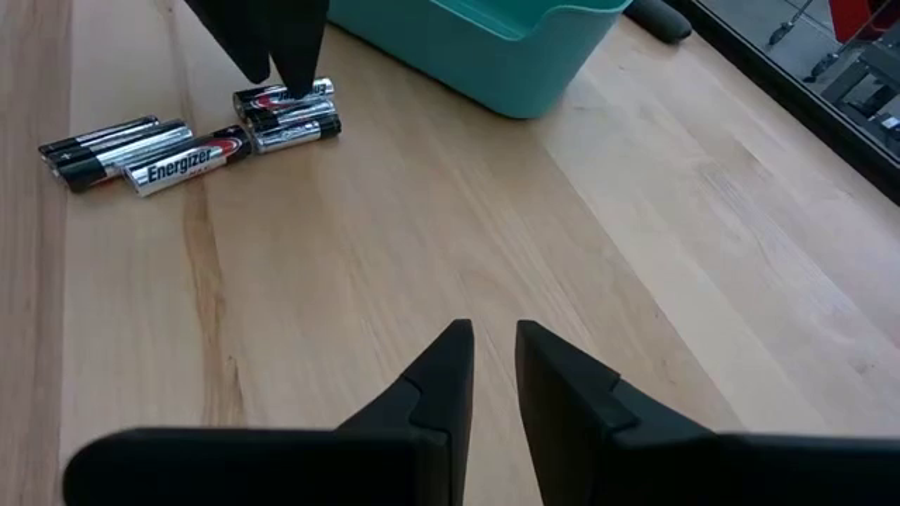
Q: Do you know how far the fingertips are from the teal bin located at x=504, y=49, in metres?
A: 0.188 m.
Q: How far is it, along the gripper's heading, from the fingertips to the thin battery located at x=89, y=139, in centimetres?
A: 8.9 cm.
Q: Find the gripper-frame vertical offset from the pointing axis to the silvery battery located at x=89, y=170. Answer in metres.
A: Up by 0.026 m.
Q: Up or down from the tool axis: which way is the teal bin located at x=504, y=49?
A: Up.
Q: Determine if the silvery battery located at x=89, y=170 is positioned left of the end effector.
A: Yes.
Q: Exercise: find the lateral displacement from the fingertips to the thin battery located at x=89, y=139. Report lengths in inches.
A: Left by 6.2 in.
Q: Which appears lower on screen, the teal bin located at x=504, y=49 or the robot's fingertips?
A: The robot's fingertips.
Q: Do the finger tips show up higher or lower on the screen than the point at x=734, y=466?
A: Higher.
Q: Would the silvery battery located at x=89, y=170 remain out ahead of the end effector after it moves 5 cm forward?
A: Yes.
